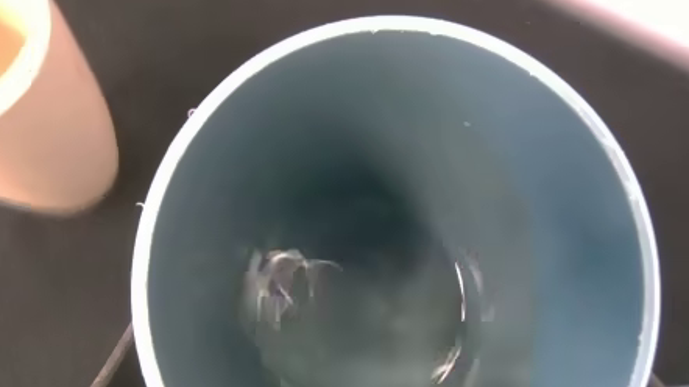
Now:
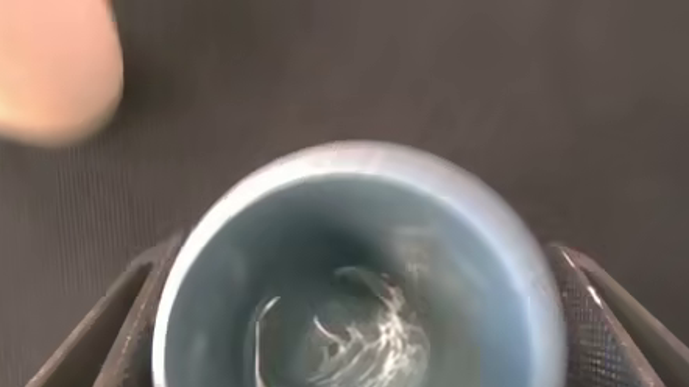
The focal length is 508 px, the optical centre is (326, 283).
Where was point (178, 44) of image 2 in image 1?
[163, 132]
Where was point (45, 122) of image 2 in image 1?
[51, 195]
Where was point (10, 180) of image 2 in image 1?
[24, 242]
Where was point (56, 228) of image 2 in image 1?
[62, 281]
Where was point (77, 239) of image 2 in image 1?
[79, 290]
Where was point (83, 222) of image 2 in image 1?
[84, 276]
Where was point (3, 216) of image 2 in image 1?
[18, 272]
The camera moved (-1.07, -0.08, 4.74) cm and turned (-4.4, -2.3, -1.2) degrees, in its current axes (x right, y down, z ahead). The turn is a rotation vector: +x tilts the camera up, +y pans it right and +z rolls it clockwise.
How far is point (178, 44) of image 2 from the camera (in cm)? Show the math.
In image 1: (163, 132)
Lens distortion: small
With the camera's turn undone = (163, 132) rotated by (4.4, 2.3, 1.2) degrees = (185, 87)
Shift in y = 87 - 44 = 43 px
Pixels from centre = 87 - 283 = -196 px
Depth = (focal length × move down - pixels from centre × move ahead) / shift = (508 × (-0.08) - (-196) × 4.74) / 43 = (-40.64 - (-929.04)) / 43 = 888.4 / 43 = 20.7 cm
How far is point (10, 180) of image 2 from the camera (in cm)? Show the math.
In image 1: (24, 242)
Lens distortion: small
With the camera's turn undone = (24, 242) rotated by (4.4, 2.3, 1.2) degrees = (50, 198)
Shift in x = 50 - 10 = 40 px
Pixels from centre = 50 - 326 = -276 px
Depth = (focal length × move right - pixels from centre × move ahead) / shift = (508 × (-1.07) - (-276) × 4.74) / 40 = (-543.56 - (-1308.24)) / 40 = 764.68 / 40 = 19.1 cm
